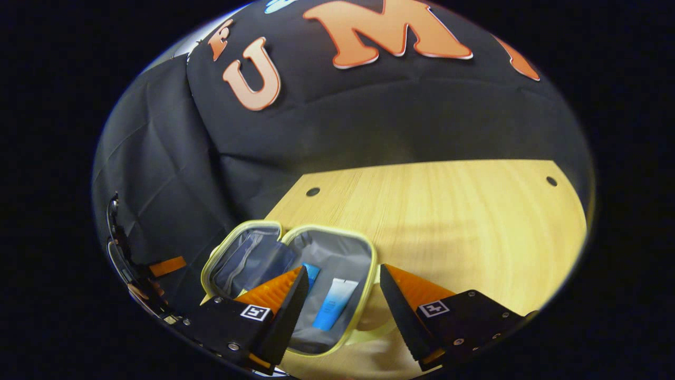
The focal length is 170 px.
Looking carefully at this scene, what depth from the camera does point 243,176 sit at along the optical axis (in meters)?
0.662

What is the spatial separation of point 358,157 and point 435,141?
10.46 inches

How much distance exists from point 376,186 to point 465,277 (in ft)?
1.208

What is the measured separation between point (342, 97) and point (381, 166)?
0.960ft

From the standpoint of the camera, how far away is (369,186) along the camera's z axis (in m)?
0.514

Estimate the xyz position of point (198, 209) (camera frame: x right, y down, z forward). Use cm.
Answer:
(-62.7, 1.6, 60.3)

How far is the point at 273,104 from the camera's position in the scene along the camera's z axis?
0.442m

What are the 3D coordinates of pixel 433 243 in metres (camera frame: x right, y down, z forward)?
(0.195, 0.083, 0.302)

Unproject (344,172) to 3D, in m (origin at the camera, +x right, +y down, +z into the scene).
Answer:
(0.031, -0.139, 0.625)

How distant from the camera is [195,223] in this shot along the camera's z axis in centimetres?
63.6

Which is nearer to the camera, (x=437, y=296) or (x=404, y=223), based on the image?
(x=437, y=296)

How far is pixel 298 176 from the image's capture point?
0.684m

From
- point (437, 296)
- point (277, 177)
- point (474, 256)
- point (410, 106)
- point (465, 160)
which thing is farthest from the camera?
point (277, 177)

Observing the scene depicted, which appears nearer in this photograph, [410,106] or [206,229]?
[410,106]

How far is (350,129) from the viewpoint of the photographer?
0.479 metres

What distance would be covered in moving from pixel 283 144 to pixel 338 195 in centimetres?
28.6

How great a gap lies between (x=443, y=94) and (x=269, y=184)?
0.697 meters

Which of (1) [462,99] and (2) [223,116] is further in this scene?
(2) [223,116]

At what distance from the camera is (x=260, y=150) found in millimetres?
606

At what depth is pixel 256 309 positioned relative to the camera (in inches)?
2.74

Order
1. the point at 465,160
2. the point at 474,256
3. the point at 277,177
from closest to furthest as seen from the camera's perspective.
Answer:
the point at 474,256 < the point at 465,160 < the point at 277,177

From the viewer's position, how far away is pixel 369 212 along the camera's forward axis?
43.1 centimetres

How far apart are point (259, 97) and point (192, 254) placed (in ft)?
3.248
